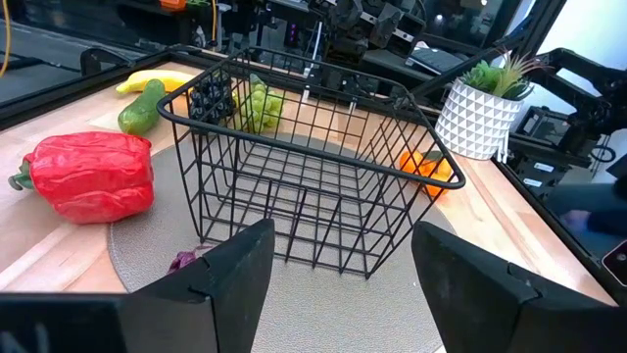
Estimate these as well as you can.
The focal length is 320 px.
<question>what is distance of the basket located at [308, 173] to the camera
Measure in metres. No need to be exact.</question>
<answer>0.47 m</answer>
<question>what's the forward distance to the green cucumber from the fingertips along the tool axis
Measure in metres. No need to be exact.</question>
<answer>0.33 m</answer>
<question>Give me the side offset to the green cucumber, measured from the fingertips. Measure in metres. No need to be exact.</question>
<answer>0.25 m left</answer>
